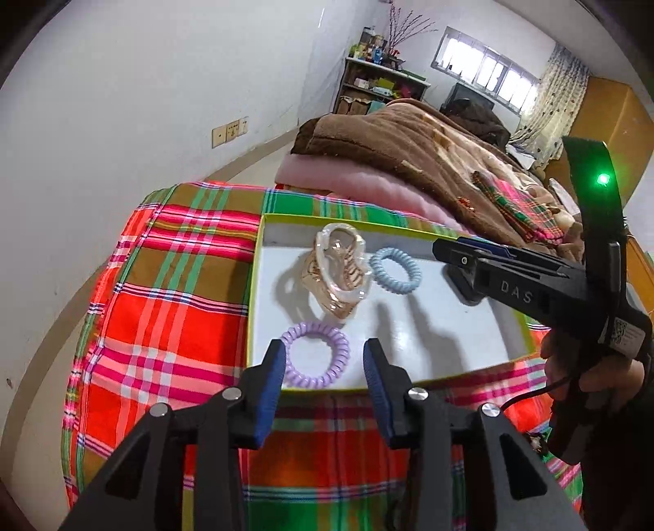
For the plaid cloth at (164,329), the stationary target, which direction must the purple coil at (334,338) be moved horizontally in the image? Return JSON.
Answer:
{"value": "left"}
Pretend the robot grabs the grey-blue coil at (391,284) and brings it to the plaid cloth at (164,329). Does the gripper carry it left or right in the frame? Return JSON.
Answer:
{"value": "left"}
Is the grey-blue coil at (391,284) over 1 inch wide? Return JSON.
Answer:
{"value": true}
